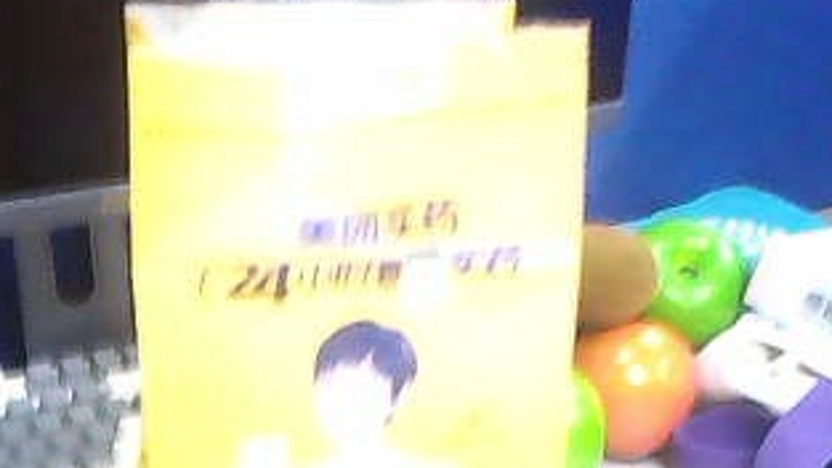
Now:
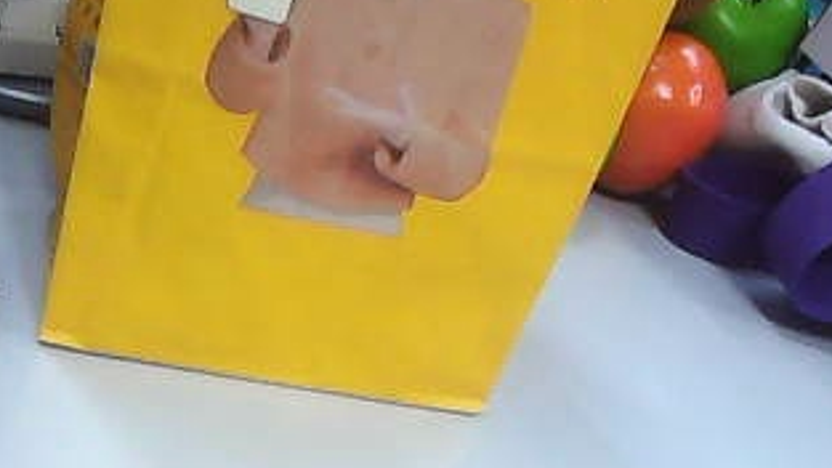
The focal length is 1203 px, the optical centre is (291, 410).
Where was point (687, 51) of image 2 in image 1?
[646, 336]
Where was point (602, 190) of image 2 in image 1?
[616, 460]
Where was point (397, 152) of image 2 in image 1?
out of view
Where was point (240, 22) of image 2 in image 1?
out of view
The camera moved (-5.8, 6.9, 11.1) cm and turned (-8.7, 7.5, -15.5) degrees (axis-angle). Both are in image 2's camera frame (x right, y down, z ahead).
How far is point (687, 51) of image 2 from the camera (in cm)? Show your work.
Match in image 1: (646, 336)
Lens distortion: small
Corrected for the turn = (646, 336) rotated by (8.7, -7.5, 15.5) degrees = (517, 233)
Disparity in y = 233 - 51 = 182 px
Pixels from centre = 233 - 410 = -177 px
Depth = (focal length × move down - pixels from centre × move ahead) / disparity = (1203 × 6.9 - (-177) × 11.1) / 182 = (8300.7 - (-1964.7)) / 182 = 10265.4 / 182 = 56.4 cm
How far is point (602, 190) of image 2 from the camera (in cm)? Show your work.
Match in image 1: (616, 460)
Lens distortion: small
Corrected for the turn = (616, 460) rotated by (8.7, -7.5, 15.5) degrees = (453, 342)
Disparity in y = 342 - 190 = 152 px
Pixels from centre = 342 - 410 = -68 px
Depth = (focal length × move down - pixels from centre × move ahead) / disparity = (1203 × 6.9 - (-68) × 11.1) / 152 = (8300.7 - (-754.8)) / 152 = 9055.5 / 152 = 59.6 cm
